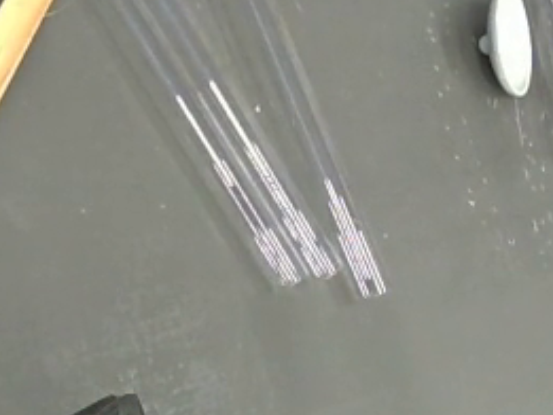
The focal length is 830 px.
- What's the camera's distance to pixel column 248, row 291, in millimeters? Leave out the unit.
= 306
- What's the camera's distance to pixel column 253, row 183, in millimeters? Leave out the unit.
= 319
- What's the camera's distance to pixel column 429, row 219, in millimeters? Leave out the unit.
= 360
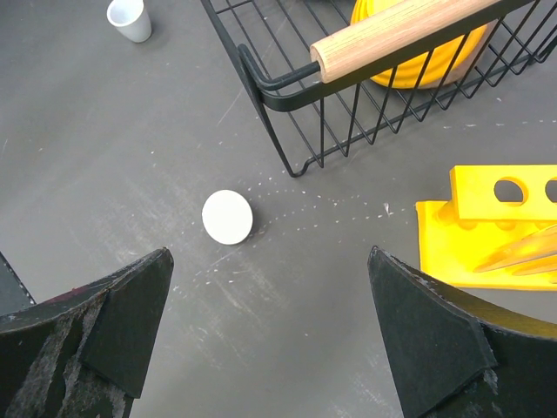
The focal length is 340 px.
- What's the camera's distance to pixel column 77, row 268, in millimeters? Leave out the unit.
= 350
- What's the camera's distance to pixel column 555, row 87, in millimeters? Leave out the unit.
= 338
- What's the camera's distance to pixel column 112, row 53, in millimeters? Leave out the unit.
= 426
